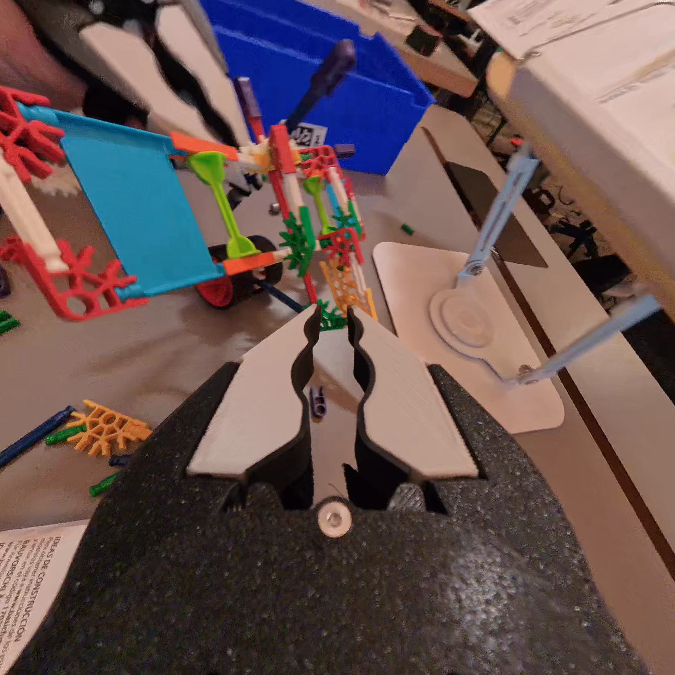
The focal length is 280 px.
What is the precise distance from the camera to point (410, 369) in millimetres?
93

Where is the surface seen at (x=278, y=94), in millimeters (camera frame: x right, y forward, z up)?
(-61, 297, 255)

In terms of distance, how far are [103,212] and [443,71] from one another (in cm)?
82.8

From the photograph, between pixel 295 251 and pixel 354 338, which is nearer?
pixel 354 338

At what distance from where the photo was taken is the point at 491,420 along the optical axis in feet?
0.248

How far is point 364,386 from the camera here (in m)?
0.105

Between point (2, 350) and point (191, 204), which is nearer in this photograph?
point (2, 350)

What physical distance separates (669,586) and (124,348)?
0.442 m

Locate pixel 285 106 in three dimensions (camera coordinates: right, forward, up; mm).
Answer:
(-57, 308, 252)

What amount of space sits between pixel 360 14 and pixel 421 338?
827 mm

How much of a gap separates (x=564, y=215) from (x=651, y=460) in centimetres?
287.1

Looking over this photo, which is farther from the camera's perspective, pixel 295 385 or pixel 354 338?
pixel 354 338

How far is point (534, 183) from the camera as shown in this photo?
7.223ft

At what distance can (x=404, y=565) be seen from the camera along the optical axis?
4.6 cm

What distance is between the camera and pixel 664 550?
0.236 metres

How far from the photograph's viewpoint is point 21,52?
155mm

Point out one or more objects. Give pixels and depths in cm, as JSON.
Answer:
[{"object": "yellow connector", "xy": [108, 427], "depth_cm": 15.7}]

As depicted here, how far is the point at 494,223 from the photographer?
0.920 ft
